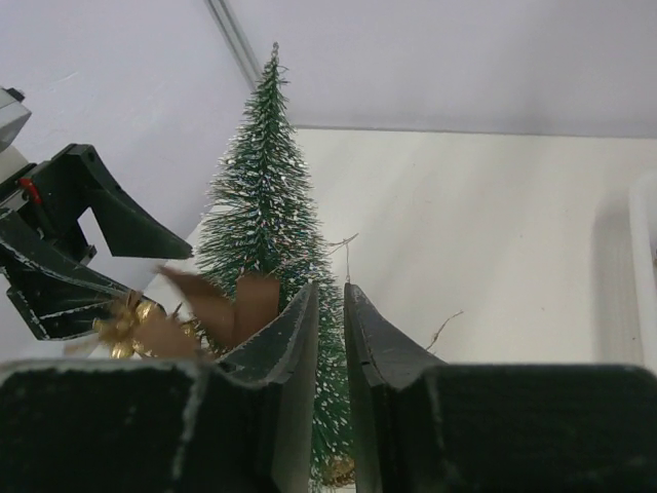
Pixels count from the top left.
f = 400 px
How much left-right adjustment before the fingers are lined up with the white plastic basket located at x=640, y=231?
295 millimeters to the right
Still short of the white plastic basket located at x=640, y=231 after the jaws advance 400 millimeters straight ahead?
no
